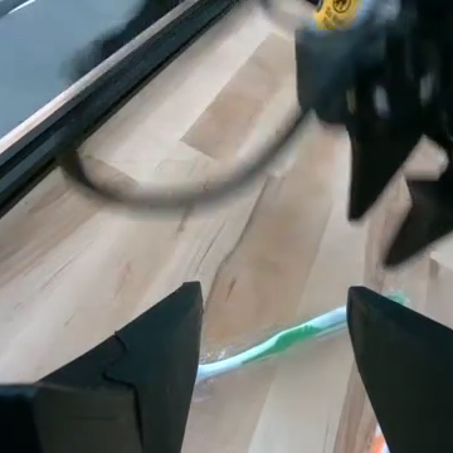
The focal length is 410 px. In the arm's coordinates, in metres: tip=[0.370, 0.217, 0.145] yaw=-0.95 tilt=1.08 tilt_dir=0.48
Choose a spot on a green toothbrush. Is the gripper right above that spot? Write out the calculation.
Green toothbrush: at (273, 346)
Going straight down, the gripper lands at: (194, 430)
Gap right in the picture ≈ 0.043 m
Gap up in the picture ≈ 0.048 m
Picture right, in the arm's axes = (cos(yaw), sin(yaw)) = (cos(-0.95), sin(-0.95)) = (0.582, -0.813)
Picture up, in the arm's axes = (-sin(yaw), cos(yaw)) = (0.813, 0.582)
Move = gap right × picture right + gap up × picture up = 0.043 × (0.582, -0.813) + 0.048 × (0.813, 0.582) = (0.064, -0.007) m
Target = tip + move = (0.370, 0.217) + (0.064, -0.007) = (0.434, 0.210) m
Distance to move = √(0.064² + (-0.007)²) = 0.064 m
Lined up (within 0.02 m)? 0.064 ≥ 0.02, so no
